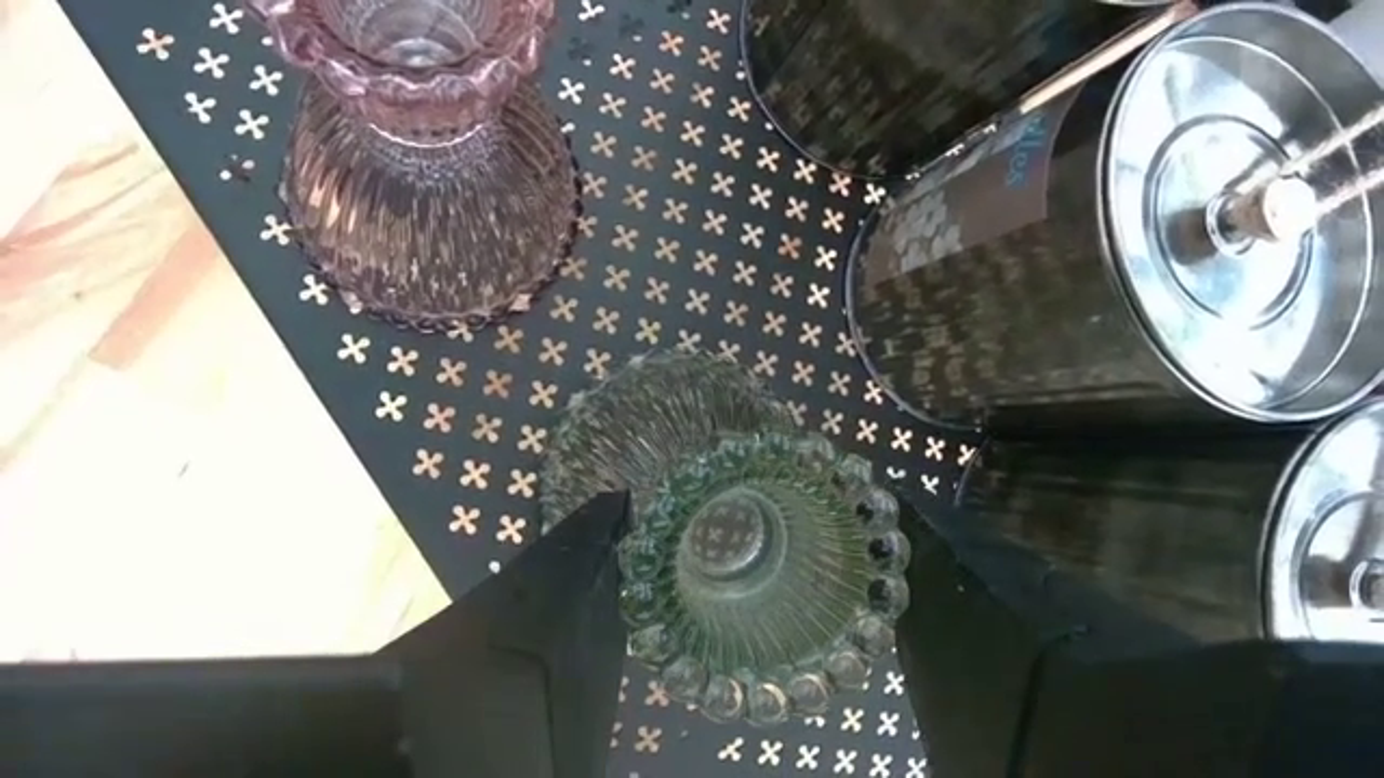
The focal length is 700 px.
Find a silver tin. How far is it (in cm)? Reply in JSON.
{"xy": [1073, 303], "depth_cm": 12.7}
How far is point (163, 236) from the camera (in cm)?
27.5
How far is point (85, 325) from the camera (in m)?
0.267
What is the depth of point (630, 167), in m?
0.187
